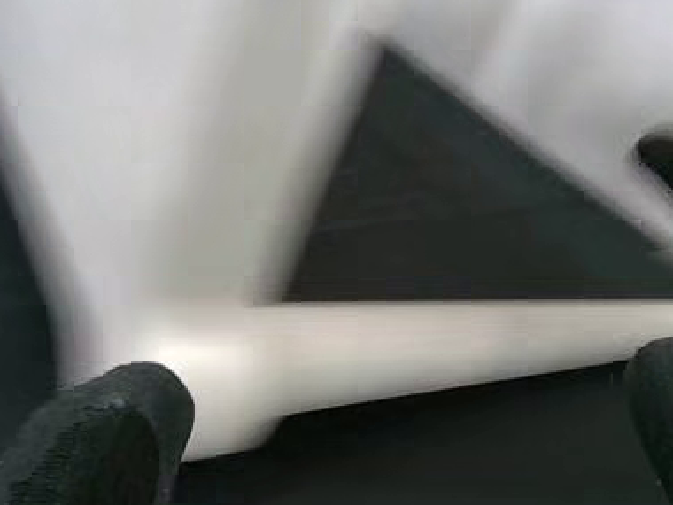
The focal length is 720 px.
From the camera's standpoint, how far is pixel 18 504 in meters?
0.066

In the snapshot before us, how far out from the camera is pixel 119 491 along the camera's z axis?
74mm

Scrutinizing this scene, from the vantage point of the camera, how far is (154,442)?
3.31 inches

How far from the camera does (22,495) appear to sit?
6.7 centimetres

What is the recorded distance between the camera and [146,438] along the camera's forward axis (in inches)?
3.22

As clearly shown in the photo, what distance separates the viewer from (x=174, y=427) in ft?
0.305

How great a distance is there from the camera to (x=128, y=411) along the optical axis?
7.9 centimetres
